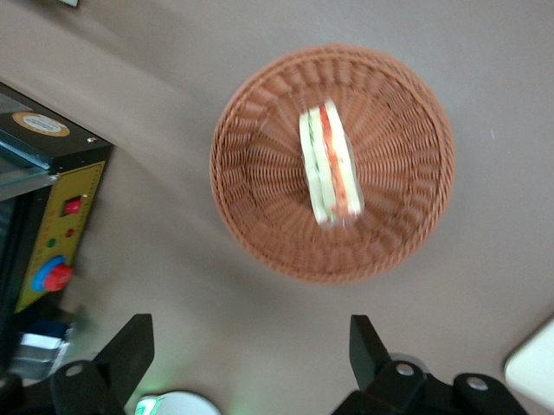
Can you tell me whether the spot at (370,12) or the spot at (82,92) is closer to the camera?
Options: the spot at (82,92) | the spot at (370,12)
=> the spot at (370,12)
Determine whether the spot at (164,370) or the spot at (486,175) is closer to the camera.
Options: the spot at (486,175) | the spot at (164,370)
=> the spot at (486,175)
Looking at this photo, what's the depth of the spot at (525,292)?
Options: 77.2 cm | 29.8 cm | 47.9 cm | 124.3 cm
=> 47.9 cm
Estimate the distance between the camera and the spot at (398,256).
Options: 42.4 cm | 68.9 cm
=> 42.4 cm
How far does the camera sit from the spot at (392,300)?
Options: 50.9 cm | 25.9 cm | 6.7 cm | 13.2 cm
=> 50.9 cm
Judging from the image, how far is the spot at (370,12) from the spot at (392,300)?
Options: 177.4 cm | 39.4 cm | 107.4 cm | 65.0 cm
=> 39.4 cm
